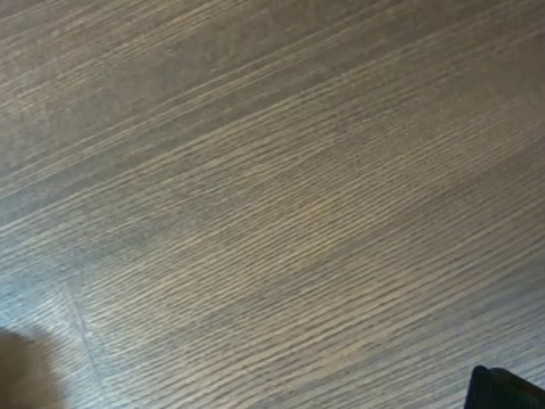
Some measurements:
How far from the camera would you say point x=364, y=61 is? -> I'd say 28.9 cm.
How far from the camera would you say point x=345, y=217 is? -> I'd say 27.4 cm.
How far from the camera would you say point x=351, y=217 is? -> I'd say 27.4 cm.
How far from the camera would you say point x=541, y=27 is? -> I'd say 28.9 cm.
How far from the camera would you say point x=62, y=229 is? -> I'd say 27.7 cm.
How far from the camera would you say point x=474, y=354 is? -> I'd say 26.0 cm.
